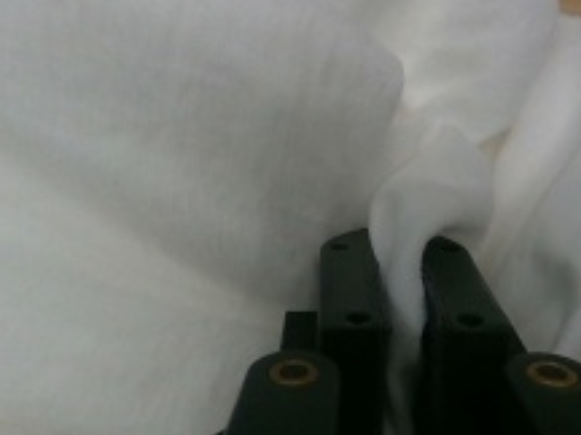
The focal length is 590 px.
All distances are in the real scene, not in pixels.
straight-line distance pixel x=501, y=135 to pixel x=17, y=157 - 0.099 meters
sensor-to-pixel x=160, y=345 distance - 0.109 meters
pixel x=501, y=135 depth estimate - 0.115 meters
